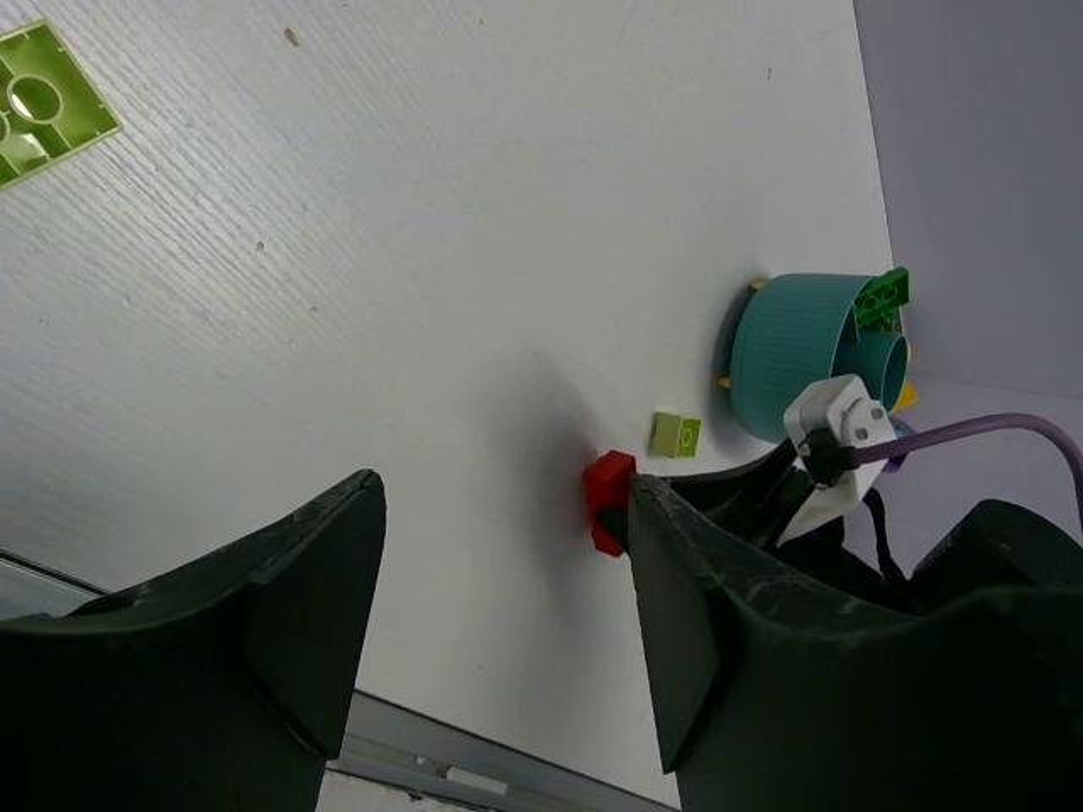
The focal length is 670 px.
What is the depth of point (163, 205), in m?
0.232
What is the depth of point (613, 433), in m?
0.460
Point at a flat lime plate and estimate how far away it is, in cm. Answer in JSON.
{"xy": [43, 102], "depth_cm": 18.8}
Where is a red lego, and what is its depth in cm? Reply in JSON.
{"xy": [608, 498], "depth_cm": 43.1}
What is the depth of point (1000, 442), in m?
0.901
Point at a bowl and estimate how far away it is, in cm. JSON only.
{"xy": [804, 339], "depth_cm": 49.0}
